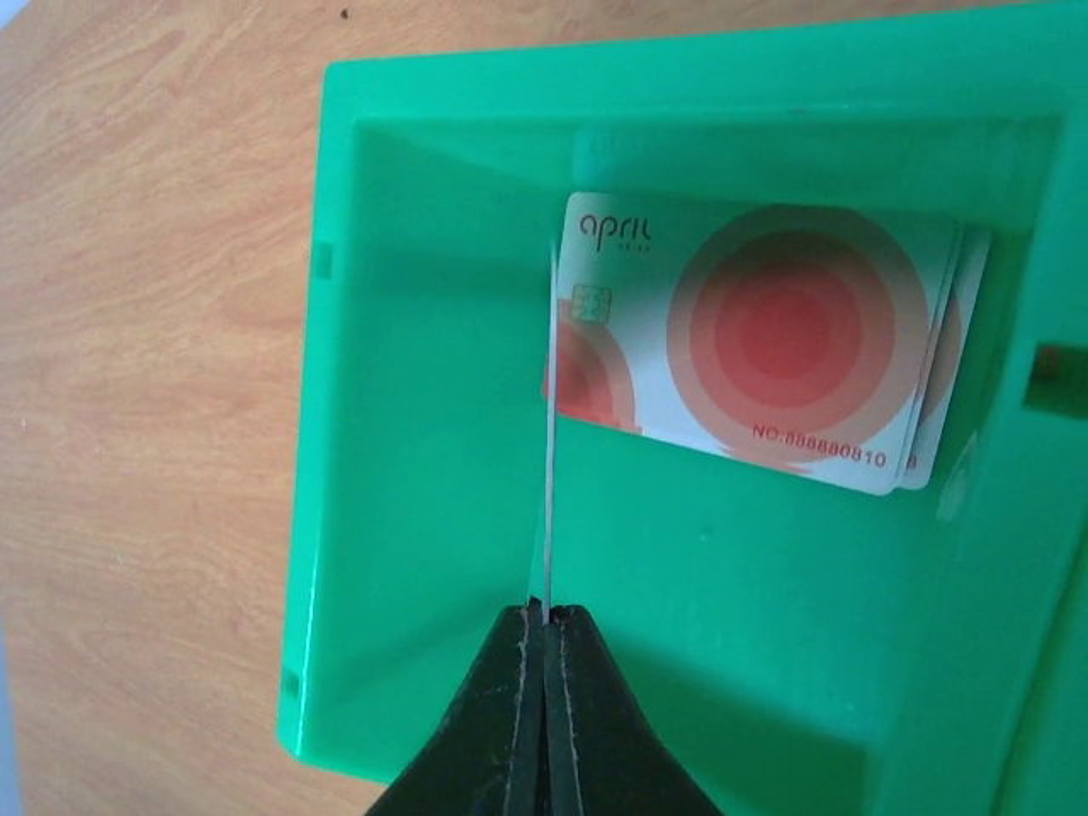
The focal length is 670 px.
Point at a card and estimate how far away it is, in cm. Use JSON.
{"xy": [757, 335], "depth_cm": 14.4}
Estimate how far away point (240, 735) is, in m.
0.304
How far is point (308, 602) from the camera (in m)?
0.135
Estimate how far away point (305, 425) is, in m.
0.130
